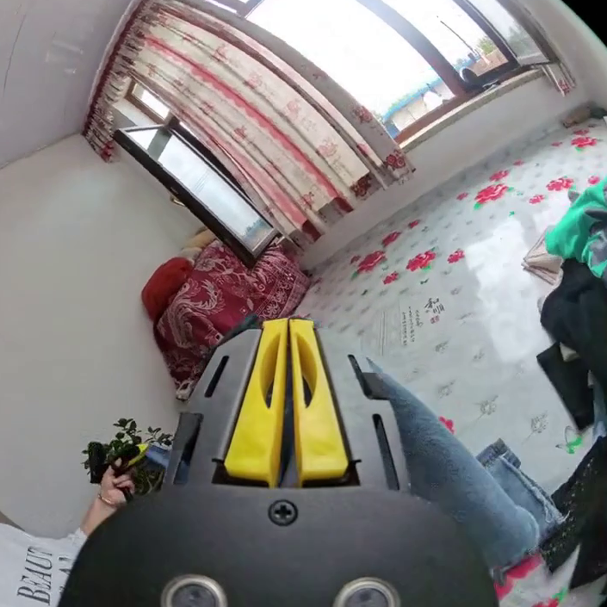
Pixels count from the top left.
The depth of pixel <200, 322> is 1.190m.
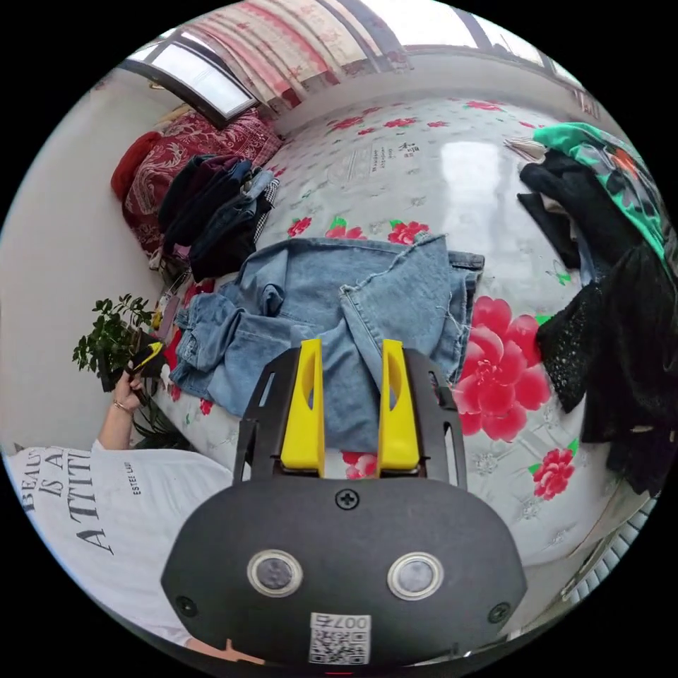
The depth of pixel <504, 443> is 0.191m.
